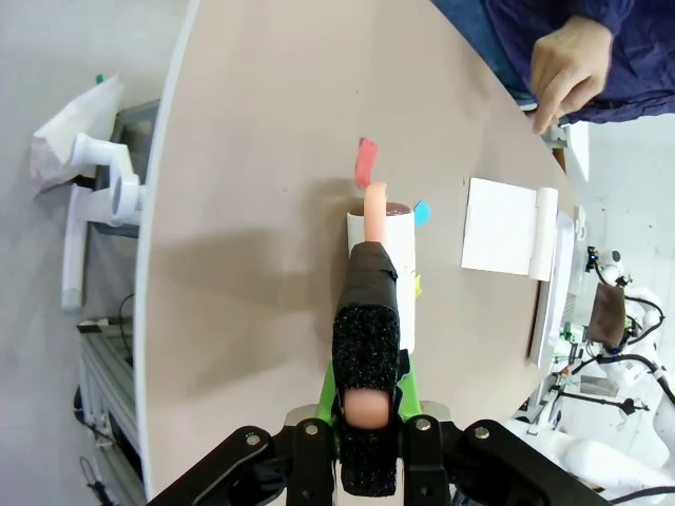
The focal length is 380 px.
Tell me the distance between the camera and the red scrap at (364, 163). Tell me briefly.
Answer:
Depth: 0.272 m.
Depth reading at the surface at (164, 410)? Tell me briefly.
Answer:
Depth: 0.177 m.
Estimate the distance from the camera to the surface at (53, 101). Tell me briefly.
Answer:
About 0.699 m from the camera.
Which of the surface at (458, 375) or the surface at (570, 67) is the shorter distance from the camera? Tell me briefly.
Answer:
I'd say the surface at (570, 67).
What depth would a depth sensor at the camera report for the surface at (466, 171)? Tell me briefly.
Answer:
It's about 0.404 m away.
